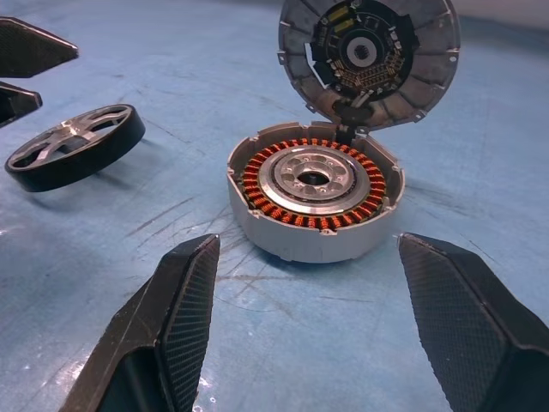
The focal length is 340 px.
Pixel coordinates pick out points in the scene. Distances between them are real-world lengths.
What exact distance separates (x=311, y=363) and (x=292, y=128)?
13.6cm

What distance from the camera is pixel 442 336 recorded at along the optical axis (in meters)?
0.080

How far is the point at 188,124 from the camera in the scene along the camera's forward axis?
276 mm

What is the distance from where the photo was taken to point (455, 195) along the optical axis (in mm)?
218

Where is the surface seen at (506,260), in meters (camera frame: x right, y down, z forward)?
(0.128, 0.029, 0.182)

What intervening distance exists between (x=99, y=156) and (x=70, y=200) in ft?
0.132

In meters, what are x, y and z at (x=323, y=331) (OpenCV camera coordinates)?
(0.024, 0.056, 0.152)

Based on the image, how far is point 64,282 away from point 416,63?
8.15 inches

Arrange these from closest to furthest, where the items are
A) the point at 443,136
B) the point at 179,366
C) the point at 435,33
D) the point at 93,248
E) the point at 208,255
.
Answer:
the point at 179,366 → the point at 208,255 → the point at 435,33 → the point at 93,248 → the point at 443,136

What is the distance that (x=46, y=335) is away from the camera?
150mm

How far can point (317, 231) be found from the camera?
0.157m

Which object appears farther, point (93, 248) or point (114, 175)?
point (114, 175)

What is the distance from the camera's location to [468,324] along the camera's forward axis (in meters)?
0.070

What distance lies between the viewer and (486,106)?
29.8 centimetres

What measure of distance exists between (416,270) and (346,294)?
7.5cm

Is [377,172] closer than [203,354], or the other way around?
[203,354]

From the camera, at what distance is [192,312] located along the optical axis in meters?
0.077

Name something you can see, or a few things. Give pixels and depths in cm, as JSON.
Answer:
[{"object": "housing", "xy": [316, 193], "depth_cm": 17.8}, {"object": "lid", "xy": [369, 60], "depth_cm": 17.6}, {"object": "rotor", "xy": [75, 146], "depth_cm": 20.4}]
